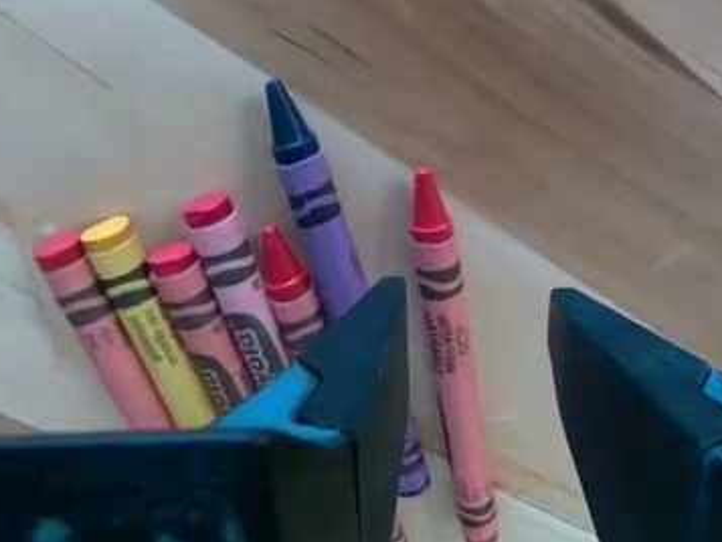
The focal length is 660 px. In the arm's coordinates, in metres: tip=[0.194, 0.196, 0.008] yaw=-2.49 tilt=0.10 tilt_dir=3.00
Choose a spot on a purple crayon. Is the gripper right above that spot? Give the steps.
Purple crayon: pixel (296, 150)
Spot straight below the gripper: (480, 254)
Error right in the image: about -0.032 m
Error up in the image: about 0.024 m
Image right, in the arm's axes = (cos(yaw), sin(yaw)) = (cos(-2.49), sin(-2.49)) = (-0.795, -0.606)
Image up, in the arm's axes = (-sin(yaw), cos(yaw)) = (0.606, -0.795)
Move = error right * image right + error up * image up = -0.032 * (-0.795, -0.606) + 0.024 * (0.606, -0.795) = (0.040, 0.000) m
Goal = tip + move = (0.194, 0.196) + (0.040, 0.000) = (0.234, 0.196) m
Distance to move = sqrt(0.040^2 + 0.000^2) = 0.040 m
Lined up (within 0.02 m)? 0.040 >= 0.02, so no
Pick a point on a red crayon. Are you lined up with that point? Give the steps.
Red crayon: pixel (435, 257)
Spot straight below the gripper: (480, 254)
Error right in the image: about -0.009 m
Error up in the image: about 0.003 m
Image right, in the arm's axes = (cos(yaw), sin(yaw)) = (cos(-2.49), sin(-2.49)) = (-0.795, -0.606)
Image up, in the arm's axes = (-sin(yaw), cos(yaw)) = (0.606, -0.795)
Move = error right * image right + error up * image up = -0.009 * (-0.795, -0.606) + 0.003 * (0.606, -0.795) = (0.009, 0.003) m
Goal = tip + move = (0.194, 0.196) + (0.009, 0.003) = (0.203, 0.199) m
Distance to move = sqrt(0.009^2 + 0.003^2) = 0.009 m
Lined up (within 0.02 m)? 0.009 < 0.02, so yes
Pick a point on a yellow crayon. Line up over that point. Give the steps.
Yellow crayon: pixel (112, 247)
Spot straight below the gripper: (480, 254)
Error right in the image: about -0.064 m
Error up in the image: about 0.009 m
Image right, in the arm's axes = (cos(yaw), sin(yaw)) = (cos(-2.49), sin(-2.49)) = (-0.795, -0.606)
Image up, in the arm's axes = (-sin(yaw), cos(yaw)) = (0.606, -0.795)
Move = error right * image right + error up * image up = -0.064 * (-0.795, -0.606) + 0.009 * (0.606, -0.795) = (0.056, 0.032) m
Goal = tip + move = (0.194, 0.196) + (0.056, 0.032) = (0.250, 0.228) m
Distance to move = sqrt(0.056^2 + 0.032^2) = 0.064 m
Lined up before moving (within 0.02 m)? 0.064 >= 0.02, so no
